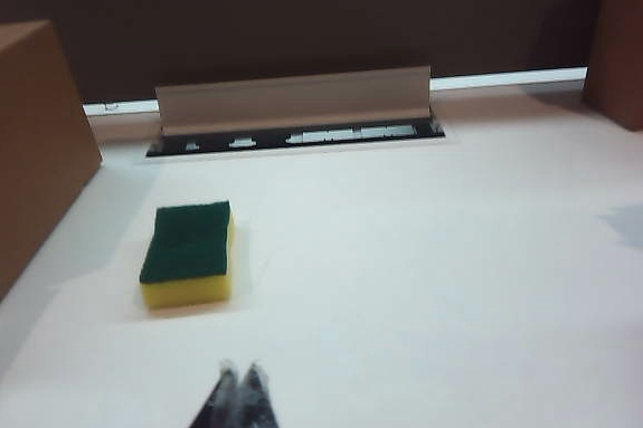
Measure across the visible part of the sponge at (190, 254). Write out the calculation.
Actual size ≈ 6.9 cm
Opposite edges: (145, 259), (228, 250)
Size in the image = √((228 - 145)² + (259 - 250)²) = 83 px
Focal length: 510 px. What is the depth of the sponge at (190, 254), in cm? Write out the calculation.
Distance = focal length · actual size / size in the image = 510 · 6.9 / 83 = 42.4 cm
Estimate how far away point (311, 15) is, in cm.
67.1
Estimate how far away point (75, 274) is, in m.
0.46
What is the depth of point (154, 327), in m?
0.40
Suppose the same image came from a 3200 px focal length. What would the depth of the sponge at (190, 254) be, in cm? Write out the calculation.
Distance = focal length · actual size / size in the image = 3200 · 6.9 / 83 = 266.0 cm
